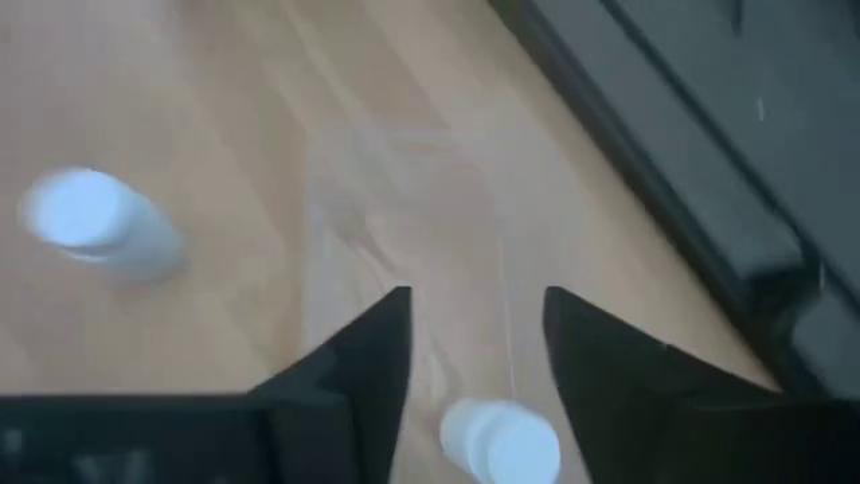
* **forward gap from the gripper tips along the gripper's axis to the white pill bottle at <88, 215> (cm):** 8
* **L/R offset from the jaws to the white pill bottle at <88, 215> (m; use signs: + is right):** -0.16
